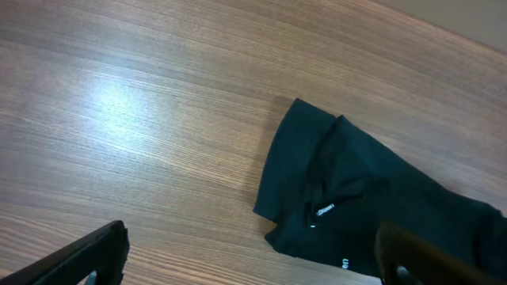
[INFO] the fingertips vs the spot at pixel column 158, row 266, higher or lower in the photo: higher
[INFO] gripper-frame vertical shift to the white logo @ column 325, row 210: 7.4 inches down
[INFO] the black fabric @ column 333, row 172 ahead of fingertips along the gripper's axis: 10.2 inches
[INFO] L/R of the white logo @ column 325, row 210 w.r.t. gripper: right
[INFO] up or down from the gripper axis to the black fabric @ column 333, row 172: down
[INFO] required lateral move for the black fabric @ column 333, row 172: right
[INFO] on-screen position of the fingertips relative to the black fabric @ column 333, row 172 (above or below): below
